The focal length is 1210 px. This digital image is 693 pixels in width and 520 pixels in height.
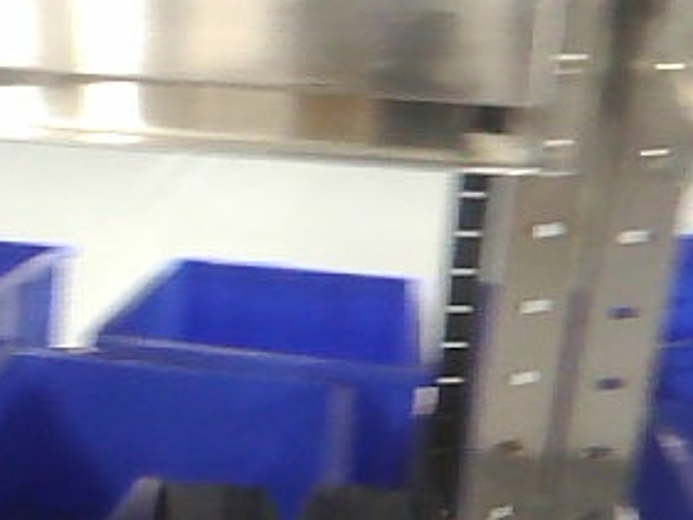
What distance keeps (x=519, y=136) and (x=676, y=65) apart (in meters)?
0.123

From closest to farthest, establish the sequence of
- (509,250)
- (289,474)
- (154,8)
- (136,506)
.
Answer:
1. (136,506)
2. (154,8)
3. (509,250)
4. (289,474)

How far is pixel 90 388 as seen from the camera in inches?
45.35

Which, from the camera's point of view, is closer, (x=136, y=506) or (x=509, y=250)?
(x=136, y=506)

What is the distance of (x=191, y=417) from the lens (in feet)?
3.807

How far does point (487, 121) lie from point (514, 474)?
0.278 metres

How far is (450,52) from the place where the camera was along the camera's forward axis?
56.4cm

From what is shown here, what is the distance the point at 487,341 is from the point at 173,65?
0.289m

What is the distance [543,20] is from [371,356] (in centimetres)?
99.6

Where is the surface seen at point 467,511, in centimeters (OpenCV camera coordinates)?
(7.9, 16.5, 79.7)

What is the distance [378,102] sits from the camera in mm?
583

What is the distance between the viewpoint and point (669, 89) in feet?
2.272

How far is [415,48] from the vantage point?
561 mm

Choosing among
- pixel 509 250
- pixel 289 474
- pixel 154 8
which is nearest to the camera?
pixel 154 8

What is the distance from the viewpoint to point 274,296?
1.529 metres

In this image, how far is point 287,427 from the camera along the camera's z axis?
3.817ft

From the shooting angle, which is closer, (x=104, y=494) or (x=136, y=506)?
(x=136, y=506)

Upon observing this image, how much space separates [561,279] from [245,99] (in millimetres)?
258

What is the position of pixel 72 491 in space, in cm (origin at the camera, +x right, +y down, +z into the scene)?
(-27.1, 23.0, 117.9)

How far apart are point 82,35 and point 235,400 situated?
641mm

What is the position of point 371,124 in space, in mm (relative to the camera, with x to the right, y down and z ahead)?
(12, -65, 590)

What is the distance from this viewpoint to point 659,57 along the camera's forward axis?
68.6 centimetres
